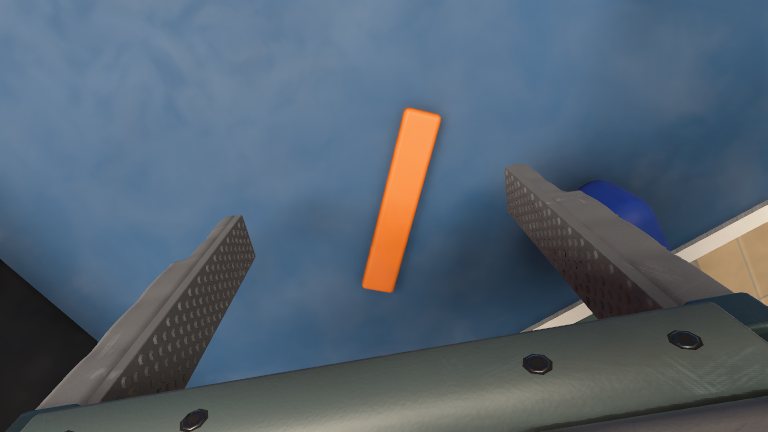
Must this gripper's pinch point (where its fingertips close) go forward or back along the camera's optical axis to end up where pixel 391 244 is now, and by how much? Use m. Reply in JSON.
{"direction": "forward", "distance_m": 0.056}

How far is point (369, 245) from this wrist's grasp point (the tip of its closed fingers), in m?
0.068

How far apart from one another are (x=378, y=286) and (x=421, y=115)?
0.371 feet

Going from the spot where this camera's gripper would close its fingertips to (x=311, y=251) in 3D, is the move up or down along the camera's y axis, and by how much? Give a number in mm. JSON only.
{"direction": "down", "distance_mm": 25}

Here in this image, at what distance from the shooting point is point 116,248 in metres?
0.267

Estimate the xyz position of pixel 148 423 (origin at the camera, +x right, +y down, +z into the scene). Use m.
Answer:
(-0.041, 0.036, 0.073)

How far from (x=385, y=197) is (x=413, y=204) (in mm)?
18

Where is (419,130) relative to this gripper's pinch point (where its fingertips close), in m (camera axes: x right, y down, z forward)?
(0.024, -0.047, 0.030)

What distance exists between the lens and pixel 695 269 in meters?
0.102

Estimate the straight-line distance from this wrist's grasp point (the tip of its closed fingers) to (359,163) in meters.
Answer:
0.054

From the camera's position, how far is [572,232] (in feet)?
0.441

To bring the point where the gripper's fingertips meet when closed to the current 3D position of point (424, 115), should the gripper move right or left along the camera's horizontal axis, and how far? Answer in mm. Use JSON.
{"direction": "right", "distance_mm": 27}

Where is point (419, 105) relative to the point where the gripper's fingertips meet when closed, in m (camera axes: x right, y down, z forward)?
(0.024, -0.062, 0.032)

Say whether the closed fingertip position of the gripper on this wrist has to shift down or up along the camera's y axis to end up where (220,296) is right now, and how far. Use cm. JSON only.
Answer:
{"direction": "down", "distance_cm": 3.3}

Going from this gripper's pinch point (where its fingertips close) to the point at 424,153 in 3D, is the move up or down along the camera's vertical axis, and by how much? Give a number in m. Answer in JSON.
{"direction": "up", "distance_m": 0.035}

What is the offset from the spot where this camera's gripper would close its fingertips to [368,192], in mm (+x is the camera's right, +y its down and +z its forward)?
(-6, -13, 51)

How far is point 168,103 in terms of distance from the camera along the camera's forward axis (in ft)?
0.772

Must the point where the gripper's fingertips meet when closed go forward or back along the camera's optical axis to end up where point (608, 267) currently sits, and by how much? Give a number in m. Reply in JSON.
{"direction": "back", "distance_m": 0.095}

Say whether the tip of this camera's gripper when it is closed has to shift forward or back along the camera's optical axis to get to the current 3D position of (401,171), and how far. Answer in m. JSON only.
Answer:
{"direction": "forward", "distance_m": 0.039}

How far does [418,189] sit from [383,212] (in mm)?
26
